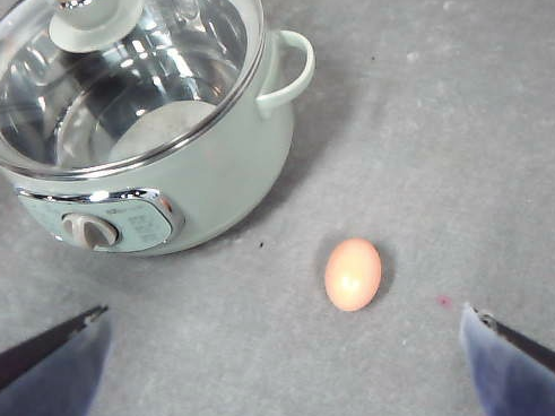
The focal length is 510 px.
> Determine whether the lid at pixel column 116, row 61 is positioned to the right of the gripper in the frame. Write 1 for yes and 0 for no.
0
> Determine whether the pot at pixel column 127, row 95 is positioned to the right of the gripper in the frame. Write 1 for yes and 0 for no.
0
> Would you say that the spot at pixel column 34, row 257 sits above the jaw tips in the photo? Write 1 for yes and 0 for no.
1.
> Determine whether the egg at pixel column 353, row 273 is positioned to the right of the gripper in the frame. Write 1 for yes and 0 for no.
1
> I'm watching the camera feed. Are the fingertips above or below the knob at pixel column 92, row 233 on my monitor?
The fingertips appear below the knob at pixel column 92, row 233 in the frame.
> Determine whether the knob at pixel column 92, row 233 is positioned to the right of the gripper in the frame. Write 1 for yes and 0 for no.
0
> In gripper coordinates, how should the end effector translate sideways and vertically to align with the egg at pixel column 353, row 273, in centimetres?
To line the gripper up with the egg at pixel column 353, row 273 in its own frame, it should move 4 centimetres right and 10 centimetres down.
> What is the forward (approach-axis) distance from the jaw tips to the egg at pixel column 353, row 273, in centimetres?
The egg at pixel column 353, row 273: 23 centimetres.
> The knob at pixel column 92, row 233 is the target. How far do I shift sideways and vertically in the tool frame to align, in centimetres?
Move the gripper 15 centimetres left and 7 centimetres down.
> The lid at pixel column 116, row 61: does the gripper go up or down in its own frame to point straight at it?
In the gripper frame, the vertical direction toward the lid at pixel column 116, row 61 is up.
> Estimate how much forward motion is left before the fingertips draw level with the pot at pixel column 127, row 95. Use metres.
About 0.39 metres.
